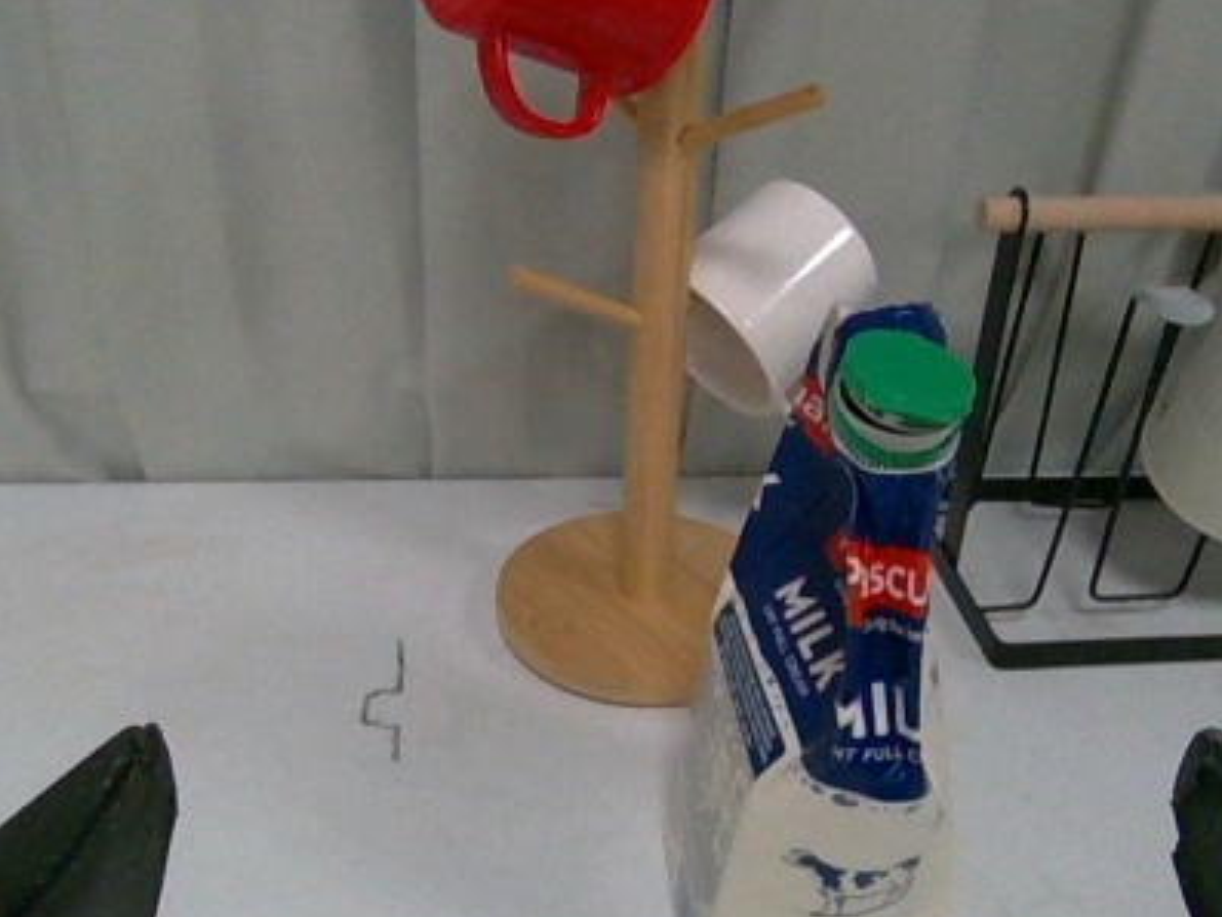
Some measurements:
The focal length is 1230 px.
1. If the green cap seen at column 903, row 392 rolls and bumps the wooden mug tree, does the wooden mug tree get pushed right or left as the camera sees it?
Left
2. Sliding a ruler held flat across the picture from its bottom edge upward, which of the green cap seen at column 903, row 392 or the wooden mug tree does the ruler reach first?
The wooden mug tree
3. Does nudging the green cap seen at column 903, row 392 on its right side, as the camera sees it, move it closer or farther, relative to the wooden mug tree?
Closer
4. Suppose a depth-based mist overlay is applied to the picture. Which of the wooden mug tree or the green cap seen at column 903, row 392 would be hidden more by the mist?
The wooden mug tree
